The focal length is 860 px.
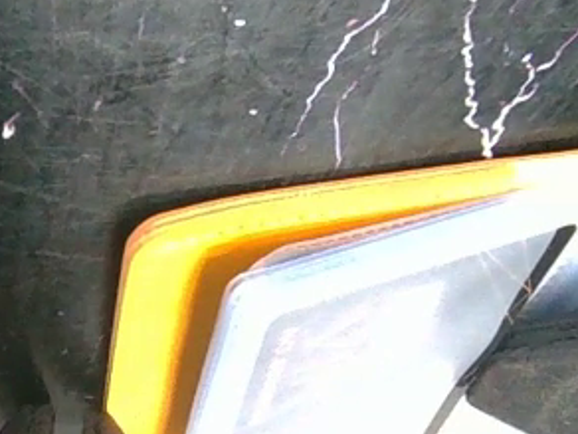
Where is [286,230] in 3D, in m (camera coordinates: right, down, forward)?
(-0.001, 0.002, 0.125)

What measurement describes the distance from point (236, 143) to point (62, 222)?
24mm

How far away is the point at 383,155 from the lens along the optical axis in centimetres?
12.5

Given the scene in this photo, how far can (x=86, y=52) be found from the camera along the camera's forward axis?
0.304ft

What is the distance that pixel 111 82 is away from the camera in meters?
0.097

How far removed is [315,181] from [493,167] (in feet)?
0.090

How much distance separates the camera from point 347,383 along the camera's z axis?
15.8 centimetres

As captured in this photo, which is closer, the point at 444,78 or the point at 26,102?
the point at 26,102

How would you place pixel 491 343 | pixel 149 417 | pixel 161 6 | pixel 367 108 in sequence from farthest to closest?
pixel 491 343
pixel 149 417
pixel 367 108
pixel 161 6

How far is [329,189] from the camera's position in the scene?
0.407 ft

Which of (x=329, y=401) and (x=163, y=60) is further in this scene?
(x=329, y=401)

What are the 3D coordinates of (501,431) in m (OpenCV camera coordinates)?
(0.048, 0.050, 0.210)

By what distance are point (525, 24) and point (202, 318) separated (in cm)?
5.7

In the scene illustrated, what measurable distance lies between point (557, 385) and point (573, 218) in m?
0.031

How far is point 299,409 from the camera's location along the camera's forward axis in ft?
0.516

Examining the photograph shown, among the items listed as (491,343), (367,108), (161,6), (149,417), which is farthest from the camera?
(491,343)

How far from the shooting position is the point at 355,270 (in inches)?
5.27

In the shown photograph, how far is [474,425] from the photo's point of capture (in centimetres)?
19.8

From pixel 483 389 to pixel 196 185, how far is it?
7.8 cm

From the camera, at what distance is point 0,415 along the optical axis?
0.135m

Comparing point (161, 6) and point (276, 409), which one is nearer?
point (161, 6)

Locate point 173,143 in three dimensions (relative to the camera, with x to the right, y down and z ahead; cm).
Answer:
(-1.4, -0.9, 10.8)

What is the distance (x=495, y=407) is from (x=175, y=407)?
0.060 m
